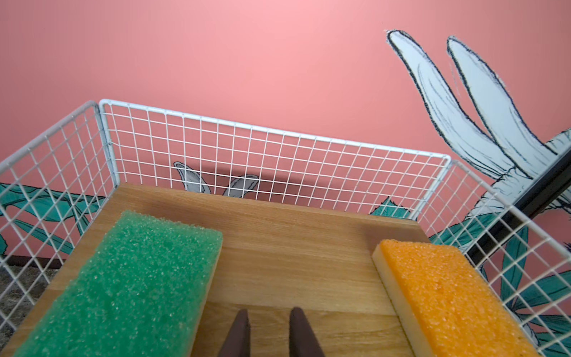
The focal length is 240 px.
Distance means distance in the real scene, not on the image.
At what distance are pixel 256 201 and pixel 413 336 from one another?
14.5 cm

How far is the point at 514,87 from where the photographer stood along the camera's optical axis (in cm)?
43.9

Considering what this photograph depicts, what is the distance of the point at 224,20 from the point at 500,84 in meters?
0.457

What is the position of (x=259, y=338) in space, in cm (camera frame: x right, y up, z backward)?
(-1.6, -8.5, -13.6)

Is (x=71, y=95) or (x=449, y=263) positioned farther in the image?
(x=71, y=95)

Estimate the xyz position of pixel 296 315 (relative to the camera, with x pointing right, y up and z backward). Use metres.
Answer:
(0.003, -0.046, -0.087)

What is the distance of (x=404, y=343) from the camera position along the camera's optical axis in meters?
0.156

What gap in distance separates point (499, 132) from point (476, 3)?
0.755 ft

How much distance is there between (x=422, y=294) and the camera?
0.162 metres

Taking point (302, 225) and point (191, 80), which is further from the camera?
point (191, 80)

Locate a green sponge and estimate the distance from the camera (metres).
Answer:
(123, 310), 0.110 metres

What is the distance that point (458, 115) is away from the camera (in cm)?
45.8

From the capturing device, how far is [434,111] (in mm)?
450

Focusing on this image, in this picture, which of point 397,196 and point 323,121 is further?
point 397,196

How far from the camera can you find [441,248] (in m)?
0.202

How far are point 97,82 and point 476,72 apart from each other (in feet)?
1.975

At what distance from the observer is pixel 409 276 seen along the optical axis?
17.1 centimetres

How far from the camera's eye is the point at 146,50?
0.339m

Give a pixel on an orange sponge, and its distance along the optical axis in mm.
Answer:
[470, 321], 156 mm
